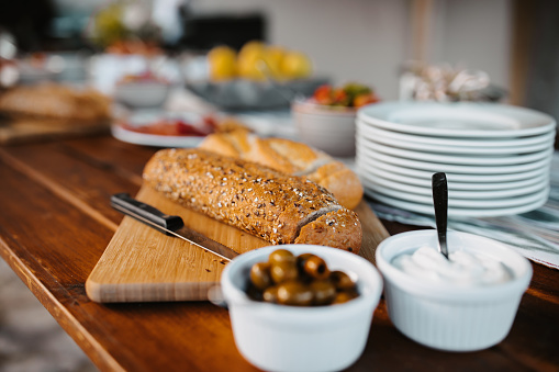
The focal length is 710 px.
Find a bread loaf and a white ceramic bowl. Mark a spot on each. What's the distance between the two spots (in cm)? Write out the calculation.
Bread loaf: at (253, 198), depth ≈ 69.5 cm
White ceramic bowl: at (449, 300), depth ≈ 52.6 cm
Gap in the image plane ≈ 16.9 cm
Depth gap = 69.5 − 52.6 = 16.9 cm
Total distance = √(gap in the image plane² + depth gap²) = √(16.9² + 16.9²) = 23.9 cm
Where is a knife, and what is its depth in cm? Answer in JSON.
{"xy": [168, 224], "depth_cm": 69.5}
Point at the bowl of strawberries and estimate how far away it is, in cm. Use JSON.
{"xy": [332, 116], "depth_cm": 98.4}
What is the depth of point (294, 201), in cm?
67.0
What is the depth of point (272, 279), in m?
0.54
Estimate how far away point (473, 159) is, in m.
0.73
